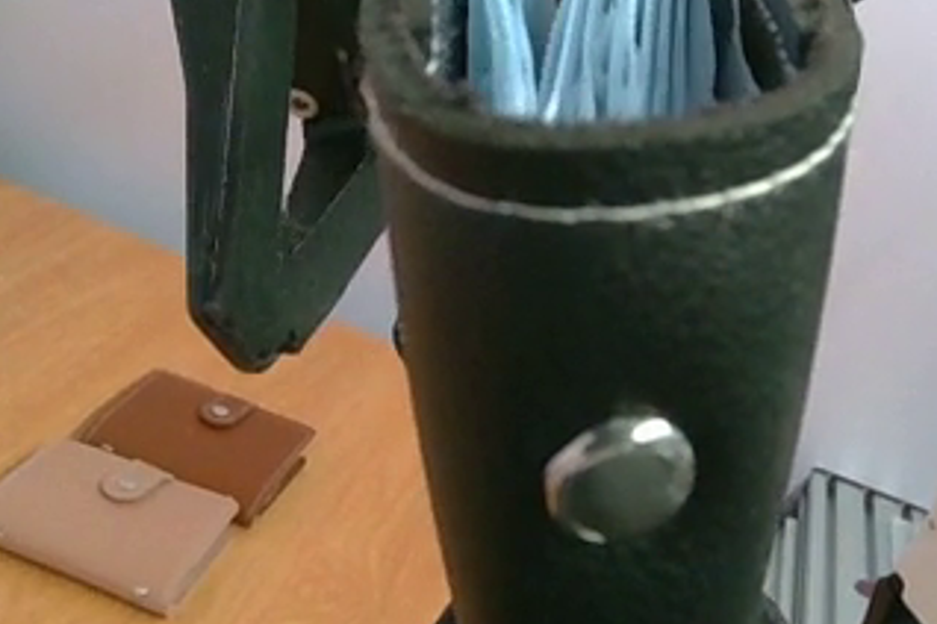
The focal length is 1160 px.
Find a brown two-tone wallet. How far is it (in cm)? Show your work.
Position in the image: (213, 440)
Edge pixels: (119, 395), (289, 482)
Span in pixels = sqrt((289 - 119)^2 + (482 - 395)^2) = 191 px
True span: about 11.1 cm
Depth = focal length * true span / span in pixels = 1160 * 11.1 / 191 = 67.4 cm
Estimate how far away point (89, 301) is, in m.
0.751
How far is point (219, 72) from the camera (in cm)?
14.8
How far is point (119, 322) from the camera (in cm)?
74.2
